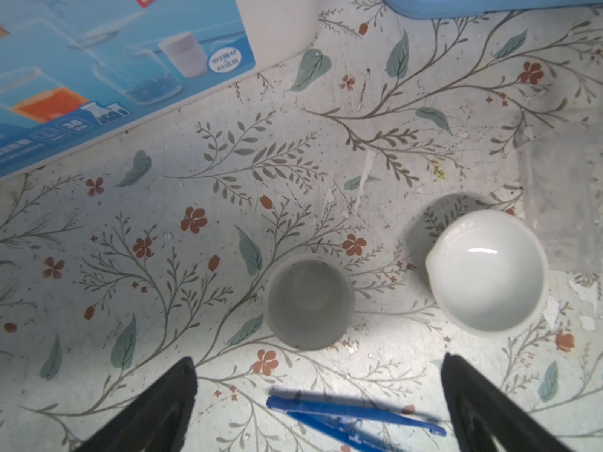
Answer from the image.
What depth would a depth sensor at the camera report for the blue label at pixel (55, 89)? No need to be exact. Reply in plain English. In camera coordinates, the blue label at pixel (55, 89) has a depth of 13 cm.
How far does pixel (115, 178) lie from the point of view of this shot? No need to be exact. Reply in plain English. Pixel (115, 178) has a depth from the camera of 18 cm.
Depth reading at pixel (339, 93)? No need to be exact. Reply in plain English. The z-distance from the camera to pixel (339, 93) is 17 cm.
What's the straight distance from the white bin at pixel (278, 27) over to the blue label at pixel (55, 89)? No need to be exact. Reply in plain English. The blue label at pixel (55, 89) lies at a distance from the white bin at pixel (278, 27) of about 11 cm.
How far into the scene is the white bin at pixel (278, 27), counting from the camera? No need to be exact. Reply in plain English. The distance between the lens and the white bin at pixel (278, 27) is 14 cm.
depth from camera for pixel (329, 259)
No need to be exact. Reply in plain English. From the look of it, pixel (329, 259) is 16 cm from the camera.
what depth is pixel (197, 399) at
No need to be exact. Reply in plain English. In this image, the depth of pixel (197, 399) is roughly 16 cm.
